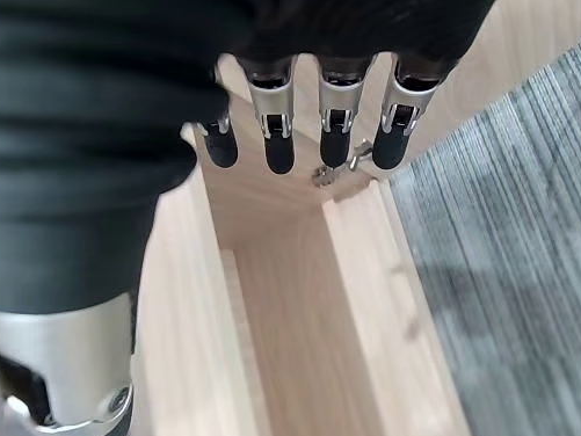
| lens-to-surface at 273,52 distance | 8.9 centimeters. |
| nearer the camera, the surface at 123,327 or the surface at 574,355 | The surface at 123,327. |
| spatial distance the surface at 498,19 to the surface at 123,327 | 47.3 centimeters. |
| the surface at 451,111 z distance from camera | 54.3 centimeters. |
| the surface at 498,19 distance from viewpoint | 40.9 centimeters. |
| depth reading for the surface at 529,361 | 54.0 centimeters. |
